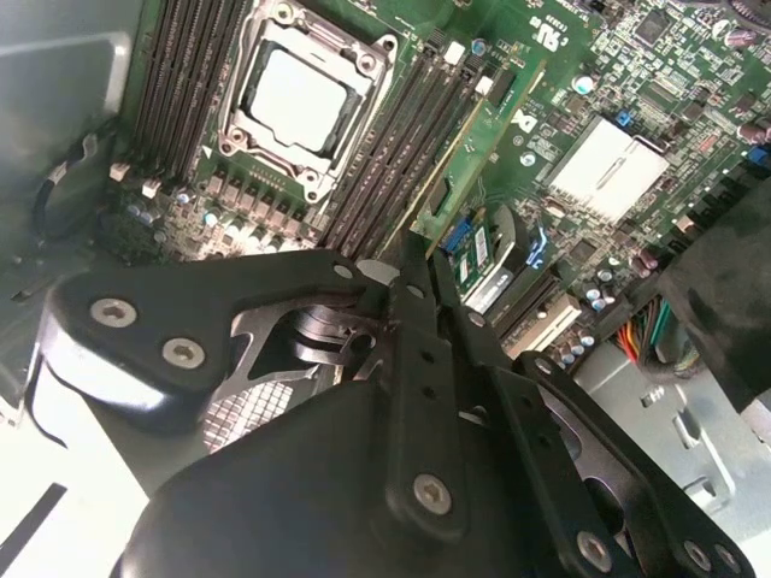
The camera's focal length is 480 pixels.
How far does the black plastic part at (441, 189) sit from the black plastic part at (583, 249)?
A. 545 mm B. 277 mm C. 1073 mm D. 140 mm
D.
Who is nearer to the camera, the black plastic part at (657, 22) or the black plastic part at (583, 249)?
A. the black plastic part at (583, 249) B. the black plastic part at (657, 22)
B.
